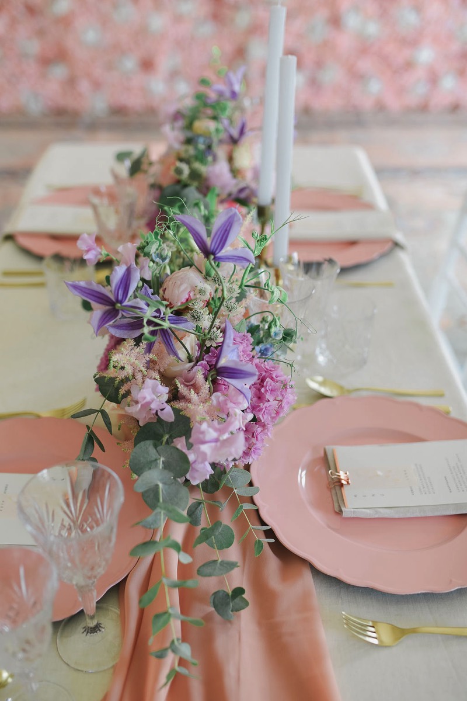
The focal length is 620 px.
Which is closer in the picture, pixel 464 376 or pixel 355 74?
pixel 464 376

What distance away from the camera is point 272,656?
2.39 ft

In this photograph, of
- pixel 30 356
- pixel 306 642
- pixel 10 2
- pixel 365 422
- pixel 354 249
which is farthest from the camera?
pixel 10 2

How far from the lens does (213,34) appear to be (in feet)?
13.9

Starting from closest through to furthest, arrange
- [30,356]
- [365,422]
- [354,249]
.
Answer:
[365,422] → [30,356] → [354,249]

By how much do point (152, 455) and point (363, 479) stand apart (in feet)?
1.12

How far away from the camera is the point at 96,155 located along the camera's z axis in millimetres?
2043

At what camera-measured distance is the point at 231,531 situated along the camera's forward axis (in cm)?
79

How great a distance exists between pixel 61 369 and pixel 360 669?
761 millimetres

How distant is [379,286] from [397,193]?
8.39 ft

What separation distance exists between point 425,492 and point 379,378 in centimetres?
31

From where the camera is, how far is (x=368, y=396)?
3.61 feet

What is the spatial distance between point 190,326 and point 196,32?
4.06 m

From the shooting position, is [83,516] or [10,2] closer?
[83,516]

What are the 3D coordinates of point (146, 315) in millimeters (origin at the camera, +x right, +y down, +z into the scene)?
(-105, -43, 746)

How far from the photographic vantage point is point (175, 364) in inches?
32.2

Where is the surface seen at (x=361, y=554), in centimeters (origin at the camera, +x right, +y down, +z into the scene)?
(17, 27, 82)

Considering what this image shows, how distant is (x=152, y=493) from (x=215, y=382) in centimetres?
17

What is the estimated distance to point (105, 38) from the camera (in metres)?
4.23

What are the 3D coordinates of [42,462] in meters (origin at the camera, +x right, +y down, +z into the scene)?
(-0.30, 0.17, 0.96)

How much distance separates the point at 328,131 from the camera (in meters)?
4.40

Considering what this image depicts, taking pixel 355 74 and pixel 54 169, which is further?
pixel 355 74

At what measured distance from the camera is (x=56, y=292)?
1348mm
